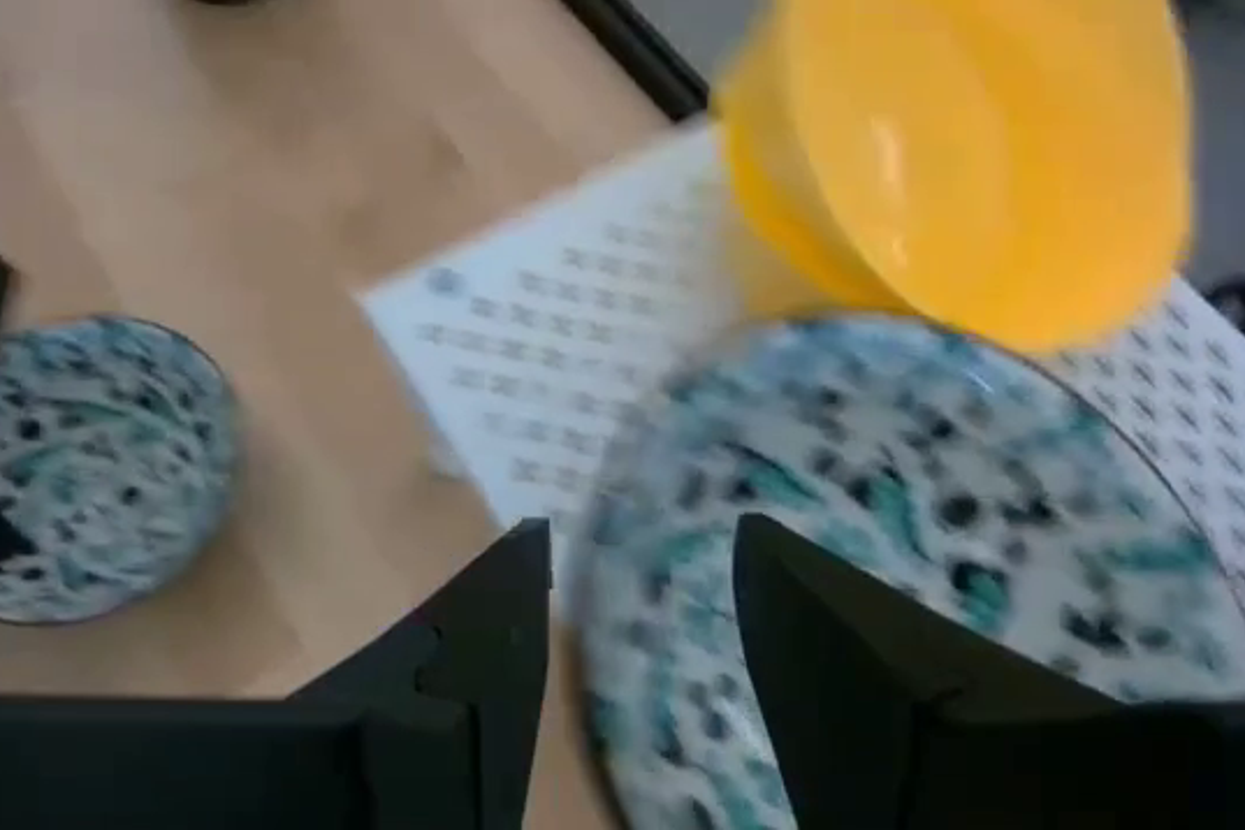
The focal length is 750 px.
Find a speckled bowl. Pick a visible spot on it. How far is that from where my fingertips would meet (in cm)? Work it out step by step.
Where the fingertips would meet: at (634, 544), depth ≈ 10.9 cm
Speckled bowl: at (91, 420), depth ≈ 30.3 cm
Forward = object depth - fingertip depth = 30.3 - 10.9 = 19.4 cm
Right of the fingertips ≈ -20.2 cm
Down from the fingertips ≈ -1.7 cm
Distance = √(forward² + right² + down²) = √(19.4² + (-20.2)² + (-1.7)²) = 28.1 cm
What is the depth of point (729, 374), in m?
0.139
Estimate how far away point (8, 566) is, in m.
0.281
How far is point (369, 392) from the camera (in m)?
0.352
